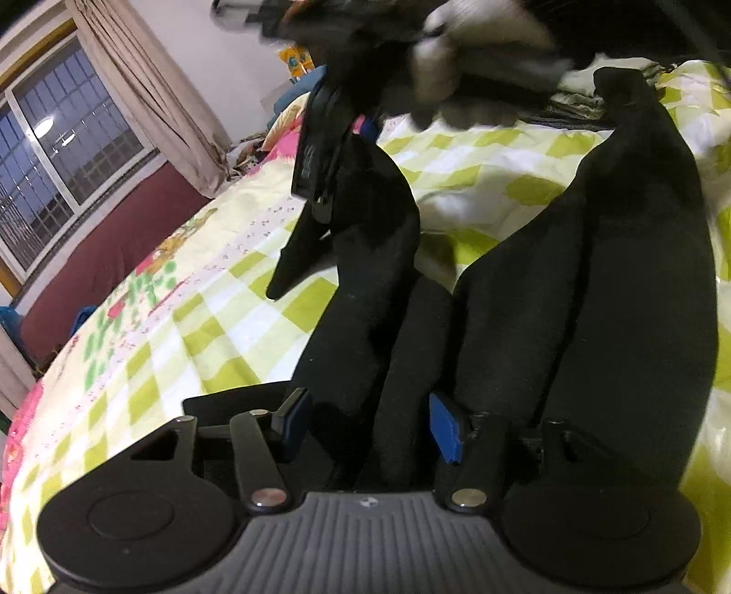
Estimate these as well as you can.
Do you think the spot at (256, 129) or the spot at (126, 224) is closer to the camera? The spot at (126, 224) is closest.
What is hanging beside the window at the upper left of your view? It is a light beige curtain.
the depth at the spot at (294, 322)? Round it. Maybe 1ft.
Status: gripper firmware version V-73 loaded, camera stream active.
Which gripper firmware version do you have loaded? V-73
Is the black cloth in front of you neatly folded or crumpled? Crumpled
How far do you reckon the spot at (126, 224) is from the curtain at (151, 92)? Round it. approx 3ft
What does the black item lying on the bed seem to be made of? It seems to be made of soft fabric.
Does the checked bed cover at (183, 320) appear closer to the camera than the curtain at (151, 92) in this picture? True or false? True.
